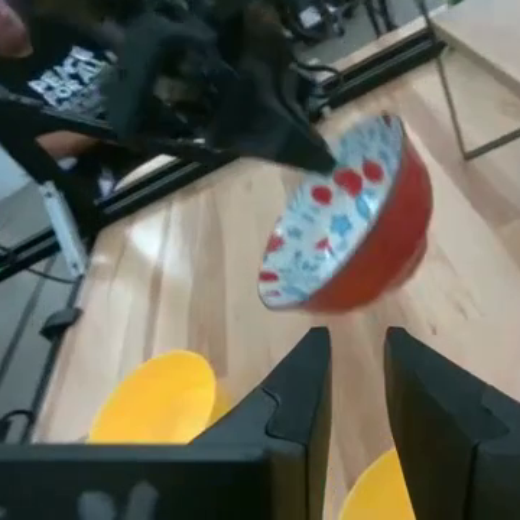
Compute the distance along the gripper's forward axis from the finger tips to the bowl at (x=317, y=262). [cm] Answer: 16.6 centimeters
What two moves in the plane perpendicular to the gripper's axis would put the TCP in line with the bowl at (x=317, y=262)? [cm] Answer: 0.7 centimeters to the left / 4.2 centimeters down
